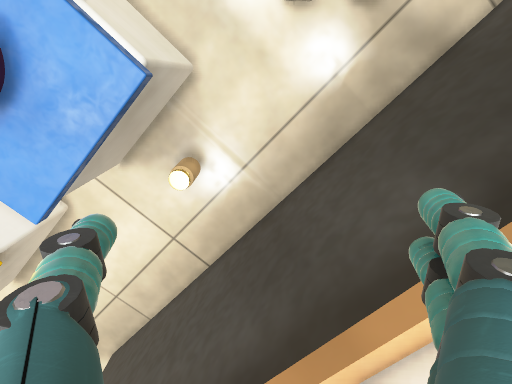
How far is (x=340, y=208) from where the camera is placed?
74.4 centimetres

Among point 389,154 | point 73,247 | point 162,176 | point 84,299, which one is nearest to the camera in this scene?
point 84,299

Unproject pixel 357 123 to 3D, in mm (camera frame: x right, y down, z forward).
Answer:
(359, -242, 1004)

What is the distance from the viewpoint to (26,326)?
2.54 inches

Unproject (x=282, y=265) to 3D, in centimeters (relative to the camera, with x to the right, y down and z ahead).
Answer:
(7.2, 19.9, 77.1)

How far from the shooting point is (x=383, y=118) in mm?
926

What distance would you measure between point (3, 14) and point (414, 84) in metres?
1.053

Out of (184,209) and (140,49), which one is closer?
(140,49)

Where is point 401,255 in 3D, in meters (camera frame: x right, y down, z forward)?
(0.248, 0.108, 0.484)

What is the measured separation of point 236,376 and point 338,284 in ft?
0.962

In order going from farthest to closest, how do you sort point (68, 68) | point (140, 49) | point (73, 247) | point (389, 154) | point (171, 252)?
point (171, 252)
point (389, 154)
point (140, 49)
point (68, 68)
point (73, 247)

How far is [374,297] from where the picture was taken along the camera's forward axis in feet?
1.533

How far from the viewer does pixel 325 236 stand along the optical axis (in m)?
0.706

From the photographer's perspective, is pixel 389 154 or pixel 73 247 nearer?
pixel 73 247

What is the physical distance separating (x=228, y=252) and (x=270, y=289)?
1.588 feet

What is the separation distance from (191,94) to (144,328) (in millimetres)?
1115

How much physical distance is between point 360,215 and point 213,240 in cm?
71.5

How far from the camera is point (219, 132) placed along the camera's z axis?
1.035 meters

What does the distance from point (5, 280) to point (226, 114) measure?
1160 mm

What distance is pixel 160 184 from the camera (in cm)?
112.1

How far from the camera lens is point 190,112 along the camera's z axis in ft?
3.319

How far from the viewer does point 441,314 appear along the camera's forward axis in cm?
8.7

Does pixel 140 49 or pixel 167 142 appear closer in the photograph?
pixel 140 49
